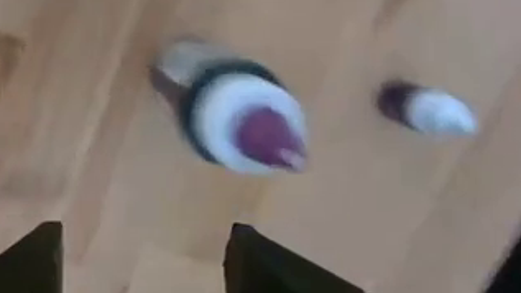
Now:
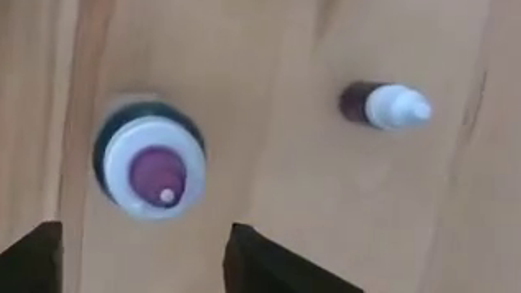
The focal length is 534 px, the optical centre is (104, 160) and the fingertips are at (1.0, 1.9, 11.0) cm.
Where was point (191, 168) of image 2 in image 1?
[299, 134]
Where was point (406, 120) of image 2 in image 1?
[449, 130]
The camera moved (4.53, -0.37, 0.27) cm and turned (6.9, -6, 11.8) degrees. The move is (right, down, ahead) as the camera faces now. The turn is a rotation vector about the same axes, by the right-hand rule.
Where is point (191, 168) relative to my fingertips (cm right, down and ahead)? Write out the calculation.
In image 1: (299, 134)
Lens distortion: small
Corrected for the turn = (299, 134) rotated by (-6.9, 6, -11.8) degrees = (361, 151)
Disparity in x = 361 - 191 = 170 px
Pixels from centre = 361 - 104 = 257 px
Depth = (focal length · move right - pixels from centre · move ahead) / disparity = (534 · 4.53 - 257 · 0.27) / 170 = (2419.02 - 69.39) / 170 = 2349.63 / 170 = 13.8 cm
Right of the camera = (x - centre x) · depth / focal length = (191 - 104) · 13.8 / 534 = 2.2 cm
Down from the camera = (y - centre y) · depth / focal length = (168 - 160) · 13.8 / 534 = 0.2 cm
From the fingertips = (right, down, depth) - fingertips = (2.2, 0.2, 13.8) - (1.0, 1.9, 11.0) = (1.2, -1.7, 2.8) cm
Between the fingers? no
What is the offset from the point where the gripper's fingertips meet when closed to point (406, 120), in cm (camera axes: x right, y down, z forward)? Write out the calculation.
In image 1: (449, 130)
Lens distortion: small
Corrected for the turn = (449, 130) rotated by (-6.9, 6, -11.8) degrees = (523, 113)
Disparity in x = 523 - 406 = 117 px
Pixels from centre = 523 - 104 = 419 px
Depth = (focal length · move right - pixels from centre · move ahead) / disparity = (534 · 4.53 - 419 · 0.27) / 117 = (2419.02 - 113.13) / 117 = 2305.89 / 117 = 19.7 cm
Right of the camera ≈ 11.3 cm
Down from the camera ≈ -1.5 cm
From the fingertips = (right, down, depth) - fingertips = (11.3, -1.5, 19.7) - (1.0, 1.9, 11.0) = (10.3, -3.4, 8.7) cm
Between the fingers? no
